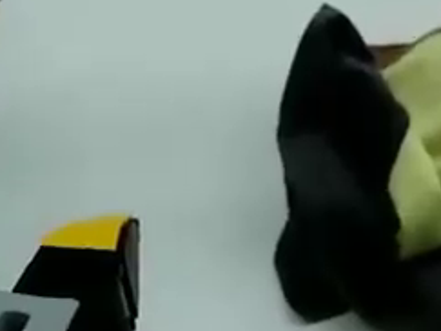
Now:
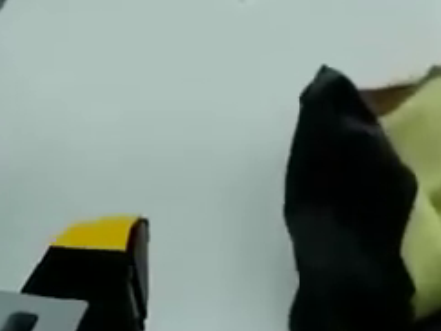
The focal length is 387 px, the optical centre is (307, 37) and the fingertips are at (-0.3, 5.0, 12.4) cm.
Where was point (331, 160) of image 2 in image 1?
[327, 96]
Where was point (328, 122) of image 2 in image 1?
[326, 59]
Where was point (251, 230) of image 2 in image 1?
[244, 174]
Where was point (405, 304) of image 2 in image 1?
[391, 241]
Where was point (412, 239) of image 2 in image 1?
[401, 174]
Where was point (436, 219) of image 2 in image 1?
[428, 160]
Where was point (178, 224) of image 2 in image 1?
[174, 178]
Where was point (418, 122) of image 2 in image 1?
[417, 72]
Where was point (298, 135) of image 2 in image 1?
[294, 69]
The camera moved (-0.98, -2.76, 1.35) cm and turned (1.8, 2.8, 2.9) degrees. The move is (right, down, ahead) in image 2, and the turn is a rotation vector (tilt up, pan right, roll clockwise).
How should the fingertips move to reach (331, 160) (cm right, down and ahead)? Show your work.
In image 1: (327, 96)
Lens distortion: too large to triangulate
Depth ≈ 19.5 cm
Right of the camera ≈ 1.2 cm
Down from the camera ≈ 6.4 cm
From the fingertips = (right, down, depth) − fingertips = (1.2, 6.4, 19.5) − (-0.3, 5.0, 12.4) = (1.5, 1.4, 7.1) cm
Would closing now pinch that exact spot? no
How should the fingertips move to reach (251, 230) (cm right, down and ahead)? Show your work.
In image 1: (244, 174)
Lens distortion: too large to triangulate
Depth ≈ 23.7 cm
Right of the camera ≈ -3.8 cm
Down from the camera ≈ 13.0 cm
From the fingertips = (right, down, depth) − fingertips = (-3.8, 13.0, 23.7) − (-0.3, 5.0, 12.4) = (-3.5, 8.0, 11.3) cm
Would closing now pinch that exact spot? no
